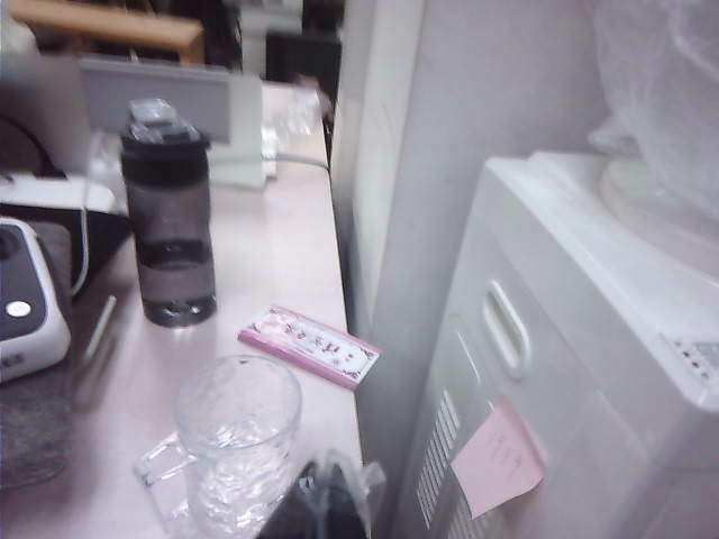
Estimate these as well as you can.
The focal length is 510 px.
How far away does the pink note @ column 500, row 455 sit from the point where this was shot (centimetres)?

Approx. 37.9 cm.

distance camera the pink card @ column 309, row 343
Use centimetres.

Approx. 50.4 cm.

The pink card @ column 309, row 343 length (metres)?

Approx. 0.130 m.

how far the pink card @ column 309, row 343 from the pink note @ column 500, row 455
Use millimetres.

Approx. 210 mm.

